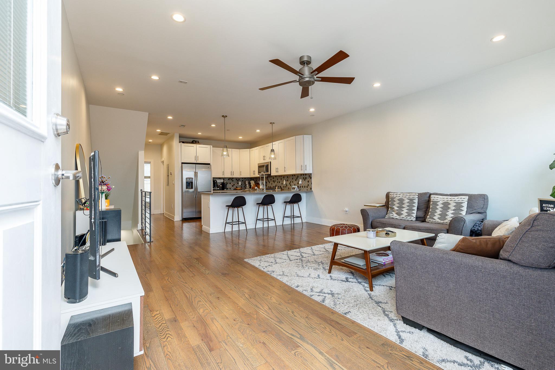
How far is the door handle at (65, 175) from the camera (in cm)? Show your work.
Opposite edges: (53, 175), (82, 175)
Real size ≈ 8.0 cm
Apparent size = 82 − 53 = 29 px
Focal length ≈ 250 px
Depth = focal length × real size ÷ apparent size = 250 × 8.0 ÷ 29 = 69.0 cm
